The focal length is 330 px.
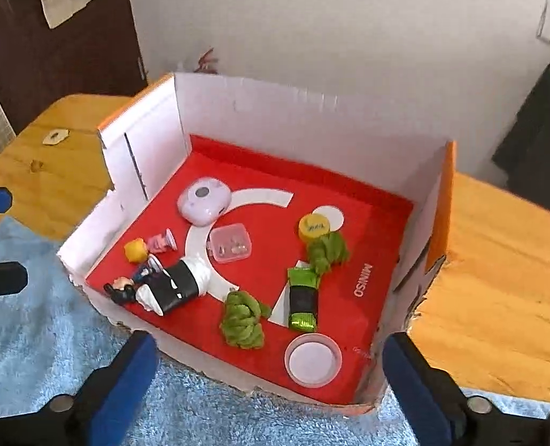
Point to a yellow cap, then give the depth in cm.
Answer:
(314, 229), 28.7 cm

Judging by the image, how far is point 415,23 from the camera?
793 millimetres

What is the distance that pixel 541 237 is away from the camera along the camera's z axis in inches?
11.44

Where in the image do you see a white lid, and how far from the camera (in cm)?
[314,361], 20.8 cm

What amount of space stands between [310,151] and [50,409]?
0.290 m

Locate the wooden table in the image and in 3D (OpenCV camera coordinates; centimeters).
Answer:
[517,281], at (24.4, 5.2, 26.2)

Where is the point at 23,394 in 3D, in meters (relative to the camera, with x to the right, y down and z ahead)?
(-0.231, 0.151, 0.203)

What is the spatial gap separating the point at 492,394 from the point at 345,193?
23.4cm

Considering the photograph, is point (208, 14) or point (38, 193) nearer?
point (38, 193)

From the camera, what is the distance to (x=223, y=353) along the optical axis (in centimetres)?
22.7

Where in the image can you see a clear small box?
[228,242]

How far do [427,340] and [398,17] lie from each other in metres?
0.946

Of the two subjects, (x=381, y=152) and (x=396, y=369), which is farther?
(x=381, y=152)

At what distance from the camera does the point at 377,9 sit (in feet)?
2.636

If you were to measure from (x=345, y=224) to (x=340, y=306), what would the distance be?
0.082 meters

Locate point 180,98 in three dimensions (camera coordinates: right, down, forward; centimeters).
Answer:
(-9.9, -13.4, 32.3)

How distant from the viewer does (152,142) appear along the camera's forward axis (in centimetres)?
31.5

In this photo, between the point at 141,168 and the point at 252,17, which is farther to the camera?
the point at 252,17

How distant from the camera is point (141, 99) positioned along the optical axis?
284 millimetres

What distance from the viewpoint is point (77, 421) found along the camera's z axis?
5.9 cm

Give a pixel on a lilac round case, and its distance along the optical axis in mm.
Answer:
(204,198), 304 mm

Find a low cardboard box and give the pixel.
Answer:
(308, 108)

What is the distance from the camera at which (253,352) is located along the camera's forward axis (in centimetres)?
22.7
